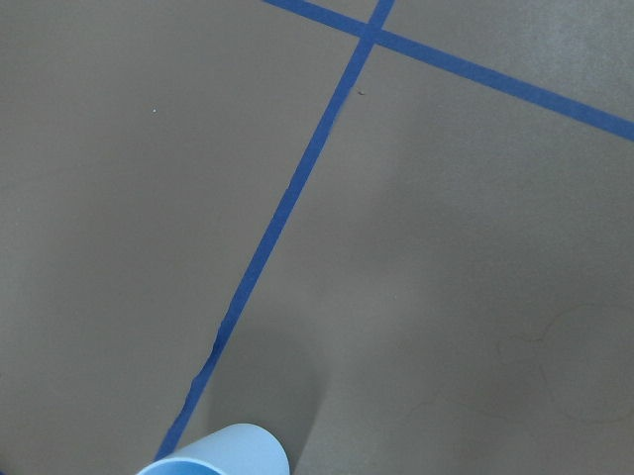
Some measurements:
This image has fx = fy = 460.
Could you check if the spot at (346, 268) is closer to the camera than 50 centimeters? Answer in JSON. -> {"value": true}
depth of the spot at (310, 24)
(in centimeters) Answer in JSON. -> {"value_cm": 30.4}
Range to the spot at (501, 103) in centimeters? Answer in JSON. -> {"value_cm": 27.6}
What is the Euclidean distance between the spot at (448, 77) and the spot at (310, 24) in centimeters? Answer in JSON. -> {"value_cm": 9.8}
Does the gap between the lens and the spot at (229, 390) exceed 75 centimeters? Answer in JSON. -> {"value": false}
What's the distance to the spot at (448, 77) from the camera position in centimeters? Answer in JSON. -> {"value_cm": 28.3}
The spot at (346, 268) from the spot at (501, 103), distance in centimeters? Answer in JSON. -> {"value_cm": 13.8}
Estimate how far from the lens the spot at (321, 333) is. (in centimeters) Answer in JSON. -> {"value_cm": 29.1}
